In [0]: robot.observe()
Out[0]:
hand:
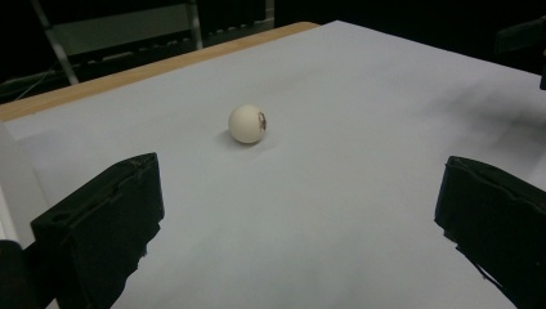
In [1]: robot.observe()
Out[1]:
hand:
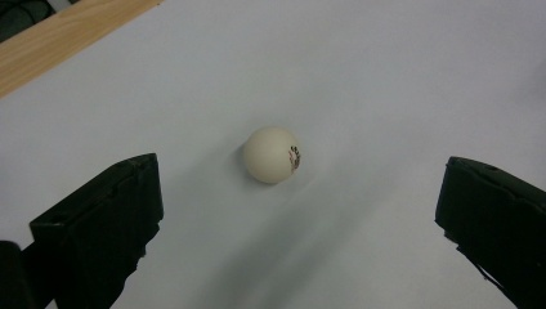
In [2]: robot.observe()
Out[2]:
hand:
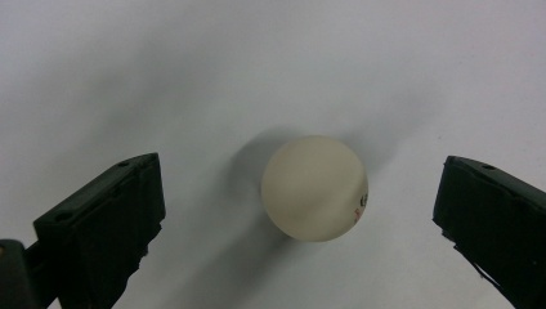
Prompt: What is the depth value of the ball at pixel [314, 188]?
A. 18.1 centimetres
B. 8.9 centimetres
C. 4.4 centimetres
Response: B.

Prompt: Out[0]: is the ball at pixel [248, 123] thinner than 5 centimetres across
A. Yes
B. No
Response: A.

